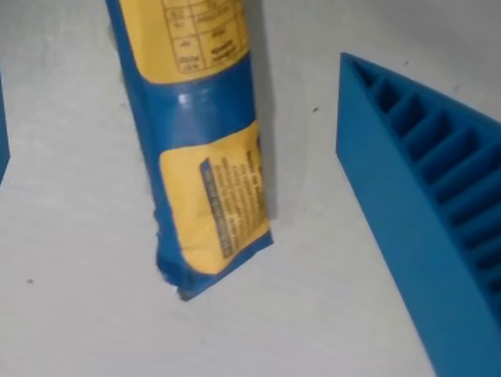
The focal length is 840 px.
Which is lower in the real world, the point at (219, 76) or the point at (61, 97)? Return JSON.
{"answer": "point at (61, 97)"}
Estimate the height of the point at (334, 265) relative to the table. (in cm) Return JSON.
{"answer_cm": 0.0}
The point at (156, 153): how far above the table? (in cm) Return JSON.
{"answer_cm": 2.3}
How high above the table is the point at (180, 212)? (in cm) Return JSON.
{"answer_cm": 2.6}
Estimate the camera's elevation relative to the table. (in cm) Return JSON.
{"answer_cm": 24.3}
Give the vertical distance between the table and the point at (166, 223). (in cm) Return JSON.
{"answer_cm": 2.3}
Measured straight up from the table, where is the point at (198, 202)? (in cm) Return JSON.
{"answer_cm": 2.6}
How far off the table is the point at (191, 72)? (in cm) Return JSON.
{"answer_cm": 2.7}
